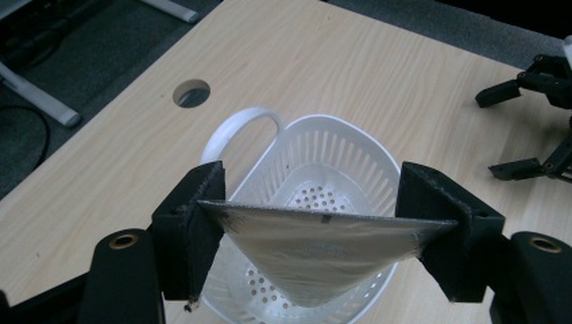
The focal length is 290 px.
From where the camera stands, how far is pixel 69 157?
0.344 m

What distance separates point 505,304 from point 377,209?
20.1 cm

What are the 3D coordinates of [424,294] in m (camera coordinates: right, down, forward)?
(0.124, 0.119, 0.262)

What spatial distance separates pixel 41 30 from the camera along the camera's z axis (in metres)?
1.426

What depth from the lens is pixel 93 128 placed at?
36.2cm

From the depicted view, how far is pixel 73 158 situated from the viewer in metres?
0.343

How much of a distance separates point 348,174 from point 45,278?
30.8 cm

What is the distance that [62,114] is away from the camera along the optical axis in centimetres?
117.8

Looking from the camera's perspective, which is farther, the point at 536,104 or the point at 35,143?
the point at 35,143

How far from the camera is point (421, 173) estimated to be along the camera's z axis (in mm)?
92

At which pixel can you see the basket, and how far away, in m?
(337, 124), 0.234 m

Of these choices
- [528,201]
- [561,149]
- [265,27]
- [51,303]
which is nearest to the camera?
[51,303]

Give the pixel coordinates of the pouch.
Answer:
(310, 246)

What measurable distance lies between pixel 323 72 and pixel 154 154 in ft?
0.781

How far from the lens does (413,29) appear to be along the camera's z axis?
1292 mm

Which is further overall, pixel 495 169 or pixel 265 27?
pixel 265 27

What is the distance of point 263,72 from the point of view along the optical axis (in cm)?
39.7

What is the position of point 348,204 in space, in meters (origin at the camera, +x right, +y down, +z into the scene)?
(0.064, 0.043, 0.301)

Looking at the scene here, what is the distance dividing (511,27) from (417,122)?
53.07 inches
